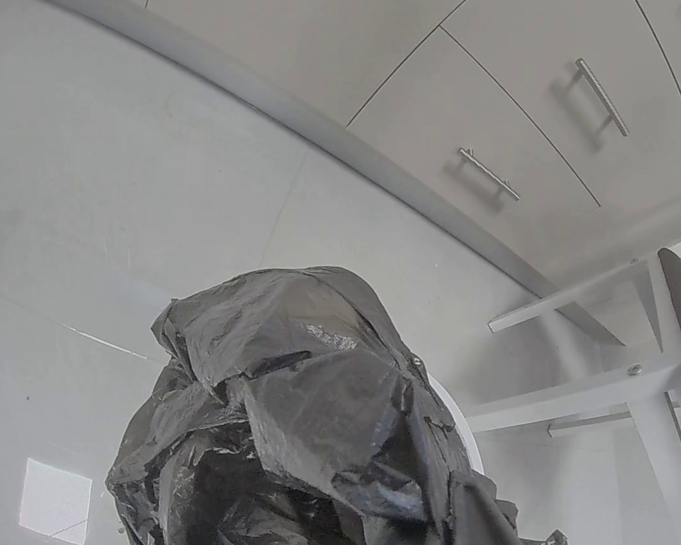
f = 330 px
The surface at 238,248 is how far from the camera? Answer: Somewhere near 18.9 inches.
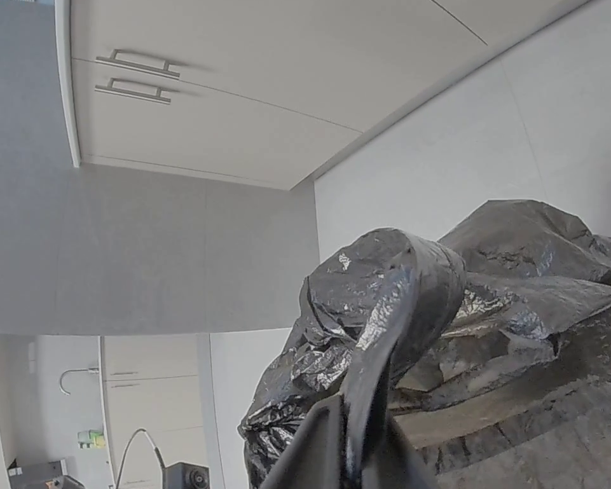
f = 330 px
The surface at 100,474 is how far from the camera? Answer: Somewhere near 70.4 inches.
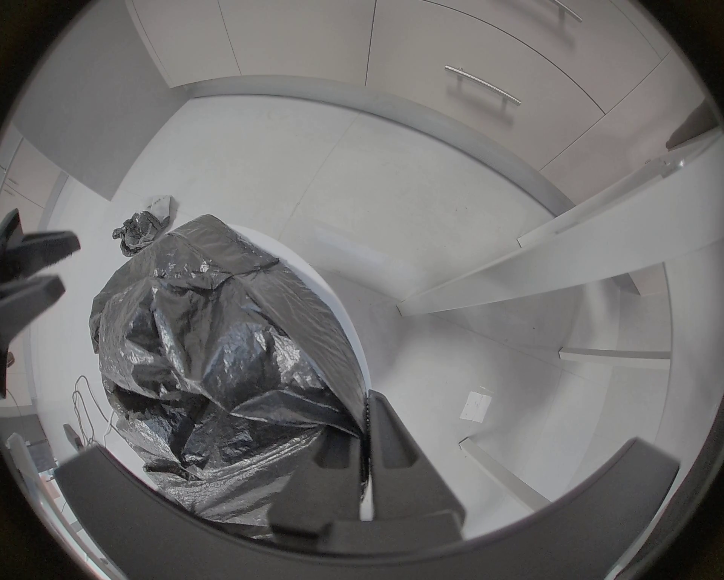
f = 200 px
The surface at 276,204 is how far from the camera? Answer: Somewhere near 14.5 inches.
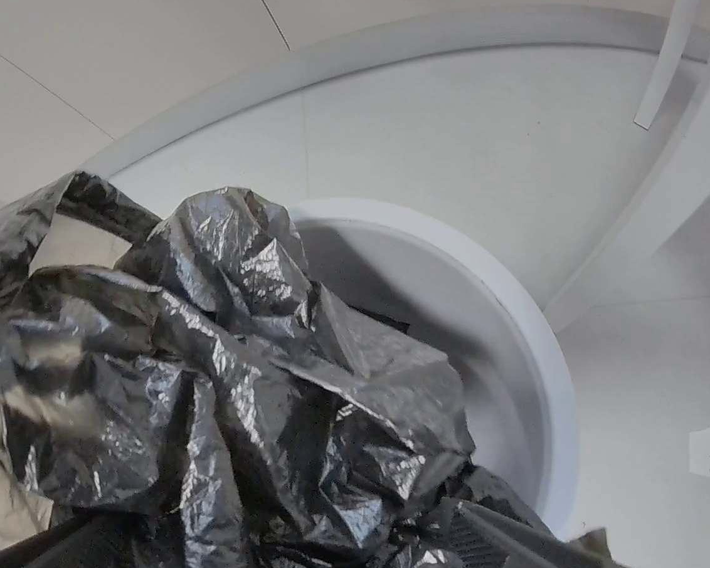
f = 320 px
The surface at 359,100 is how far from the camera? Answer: Somewhere near 20.3 inches.
